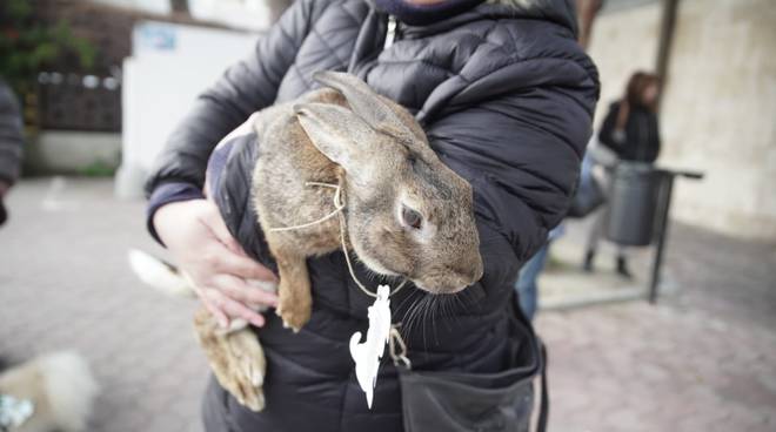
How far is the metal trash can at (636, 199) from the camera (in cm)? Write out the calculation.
Endpoints: (637, 162), (628, 246)
Real size ≈ 26.8 cm
Size in pixels = √((637 - 628)² + (246 - 162)²) = 84 px
Focal length ≈ 840 px
Distance from the camera = focal length × real size / size in pixels = 840 × 26.8 / 84 = 268.0 cm
